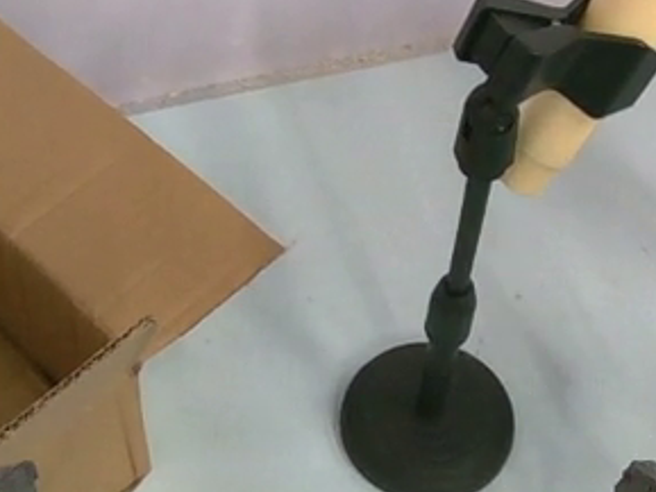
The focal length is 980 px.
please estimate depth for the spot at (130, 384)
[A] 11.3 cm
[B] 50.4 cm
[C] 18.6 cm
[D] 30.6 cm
B
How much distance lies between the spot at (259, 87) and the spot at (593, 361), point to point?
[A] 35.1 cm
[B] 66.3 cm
A
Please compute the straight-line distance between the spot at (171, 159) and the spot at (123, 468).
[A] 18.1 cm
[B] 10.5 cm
A
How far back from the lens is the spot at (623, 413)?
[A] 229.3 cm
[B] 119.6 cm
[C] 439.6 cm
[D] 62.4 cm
D
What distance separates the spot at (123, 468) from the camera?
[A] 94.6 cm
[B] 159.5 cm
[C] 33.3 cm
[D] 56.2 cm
D
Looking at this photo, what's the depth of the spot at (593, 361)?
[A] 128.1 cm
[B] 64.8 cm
B
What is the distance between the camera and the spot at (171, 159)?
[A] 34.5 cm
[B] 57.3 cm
B
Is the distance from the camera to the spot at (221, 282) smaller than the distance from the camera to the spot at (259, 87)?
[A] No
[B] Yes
B
